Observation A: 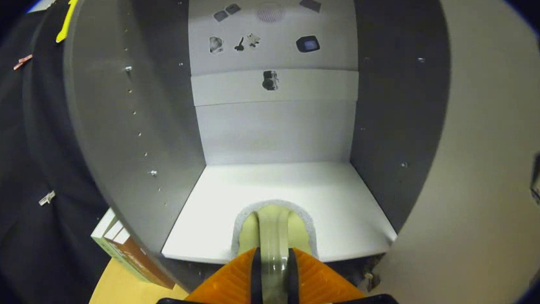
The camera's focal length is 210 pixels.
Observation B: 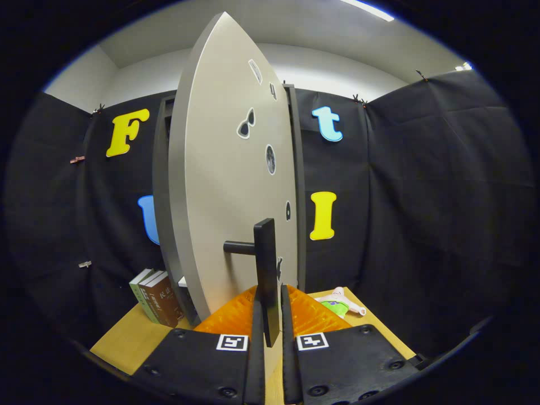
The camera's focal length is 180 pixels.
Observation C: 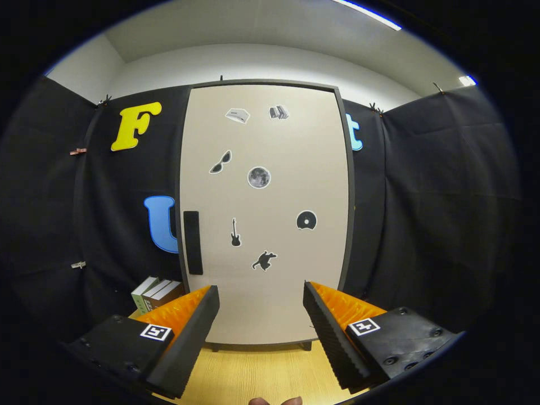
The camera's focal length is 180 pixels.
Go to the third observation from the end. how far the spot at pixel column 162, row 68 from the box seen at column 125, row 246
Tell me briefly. They're about 383 mm apart.
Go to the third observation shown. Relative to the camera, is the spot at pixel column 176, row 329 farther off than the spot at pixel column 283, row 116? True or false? false
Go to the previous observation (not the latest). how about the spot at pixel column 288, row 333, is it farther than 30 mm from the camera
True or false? true
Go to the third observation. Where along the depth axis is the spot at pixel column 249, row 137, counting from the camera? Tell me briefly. Somewhere near 306 mm.
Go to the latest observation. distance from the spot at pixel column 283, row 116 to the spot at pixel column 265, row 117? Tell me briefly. It comes to 34 mm.
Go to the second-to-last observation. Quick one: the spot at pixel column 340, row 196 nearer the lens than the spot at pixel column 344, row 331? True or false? false
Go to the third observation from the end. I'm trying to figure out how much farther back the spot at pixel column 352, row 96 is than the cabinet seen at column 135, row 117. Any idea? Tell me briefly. The gap is 184 mm.
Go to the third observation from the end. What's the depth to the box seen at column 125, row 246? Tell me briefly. I'd estimate 307 mm.
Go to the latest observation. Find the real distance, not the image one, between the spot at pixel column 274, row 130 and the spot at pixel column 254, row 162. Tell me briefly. Straight line: 79 mm.
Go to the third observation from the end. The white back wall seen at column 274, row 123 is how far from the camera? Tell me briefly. About 447 mm.
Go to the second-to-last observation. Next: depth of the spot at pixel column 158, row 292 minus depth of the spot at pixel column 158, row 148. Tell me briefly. That's about 79 mm.
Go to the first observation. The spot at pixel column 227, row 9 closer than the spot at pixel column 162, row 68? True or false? false
